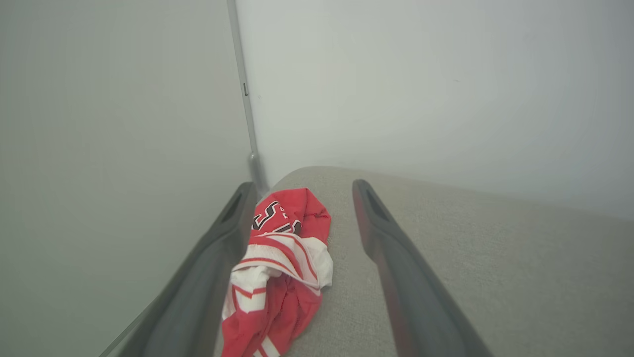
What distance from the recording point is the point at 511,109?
1.653 ft

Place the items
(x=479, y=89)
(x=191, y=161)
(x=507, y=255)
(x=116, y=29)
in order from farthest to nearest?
(x=191, y=161)
(x=479, y=89)
(x=116, y=29)
(x=507, y=255)

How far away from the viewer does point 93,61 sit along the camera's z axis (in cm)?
39.5

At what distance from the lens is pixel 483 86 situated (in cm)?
50.8

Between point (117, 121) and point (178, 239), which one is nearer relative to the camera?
point (117, 121)

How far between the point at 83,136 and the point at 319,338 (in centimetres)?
49.1

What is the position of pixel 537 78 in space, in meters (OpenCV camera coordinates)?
(0.445, -0.182, 0.462)

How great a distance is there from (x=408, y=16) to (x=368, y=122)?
253mm

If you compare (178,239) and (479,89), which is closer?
(479,89)

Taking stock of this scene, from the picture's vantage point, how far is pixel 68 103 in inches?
14.69

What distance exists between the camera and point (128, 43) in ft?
1.437

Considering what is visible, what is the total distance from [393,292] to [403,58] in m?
0.591

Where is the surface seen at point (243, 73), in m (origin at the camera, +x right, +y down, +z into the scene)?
(-0.217, -0.289, 0.725)

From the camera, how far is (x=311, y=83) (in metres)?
0.667

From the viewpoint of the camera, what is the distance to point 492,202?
0.407 meters

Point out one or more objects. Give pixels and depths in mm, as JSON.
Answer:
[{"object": "garment", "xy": [282, 258], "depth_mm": 226}, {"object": "grey vertical strip", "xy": [245, 94], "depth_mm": 745}]

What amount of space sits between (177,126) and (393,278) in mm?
617

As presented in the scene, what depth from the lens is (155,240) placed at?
1.830 feet
